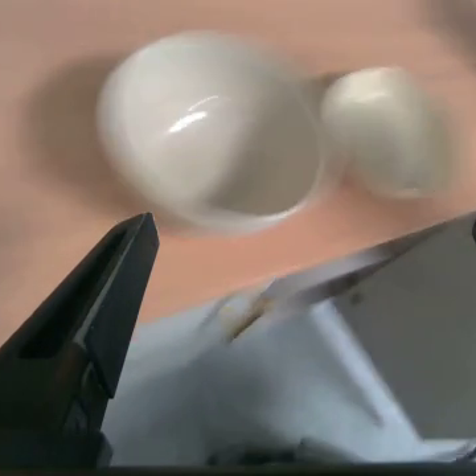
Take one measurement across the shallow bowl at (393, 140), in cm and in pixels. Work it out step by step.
True span ≈ 13.7 cm
Edges: (358, 71), (421, 196)
Apparent span = √((421 - 358)² + (196 - 71)²) = 140 px
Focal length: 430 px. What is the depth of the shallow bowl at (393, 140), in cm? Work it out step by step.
Distance from the camera = focal length × true span / apparent span = 430 × 13.7 / 140 = 42.1 cm
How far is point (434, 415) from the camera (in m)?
0.93
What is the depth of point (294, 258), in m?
0.31
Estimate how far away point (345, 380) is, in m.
1.13
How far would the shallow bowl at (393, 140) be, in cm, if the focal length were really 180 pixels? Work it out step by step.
Distance from the camera = focal length × true span / apparent span = 180 × 13.7 / 140 = 17.6 cm
